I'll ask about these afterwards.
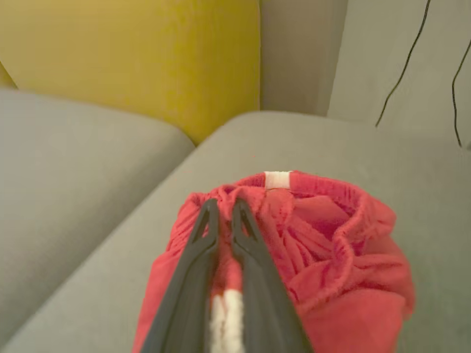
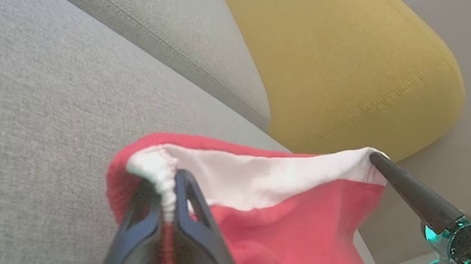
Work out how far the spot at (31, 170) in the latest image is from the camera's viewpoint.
12.1cm.
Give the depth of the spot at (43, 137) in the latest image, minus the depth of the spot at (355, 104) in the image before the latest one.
-83.2cm.
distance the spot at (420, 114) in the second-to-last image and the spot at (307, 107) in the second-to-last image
44.4cm.
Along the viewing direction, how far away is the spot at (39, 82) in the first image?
86.3cm.
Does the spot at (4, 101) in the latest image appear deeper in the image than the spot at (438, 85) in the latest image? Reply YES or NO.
NO.
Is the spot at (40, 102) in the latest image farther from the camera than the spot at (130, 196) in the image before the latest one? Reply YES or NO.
NO.
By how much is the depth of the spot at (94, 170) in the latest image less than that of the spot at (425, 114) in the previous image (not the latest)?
72.3cm.
